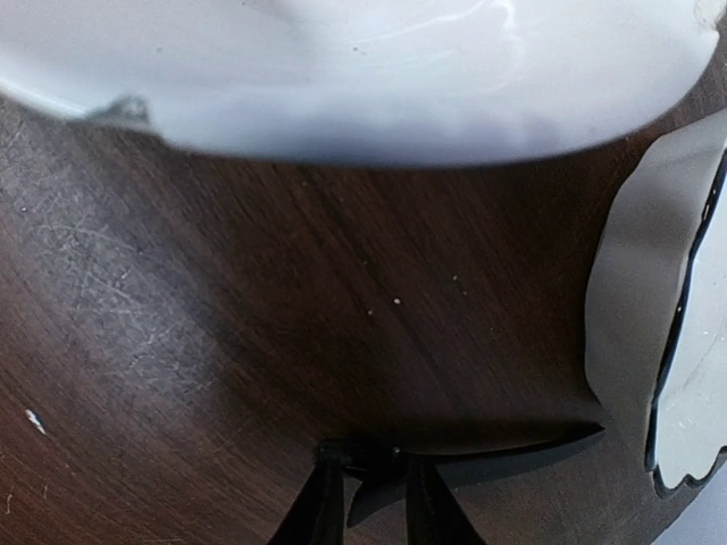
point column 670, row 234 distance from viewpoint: 7.1 cm
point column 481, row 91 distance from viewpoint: 8.5 cm
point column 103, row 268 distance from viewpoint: 7.8 cm
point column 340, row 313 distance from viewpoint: 9.4 cm
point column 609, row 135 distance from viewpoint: 10.1 cm
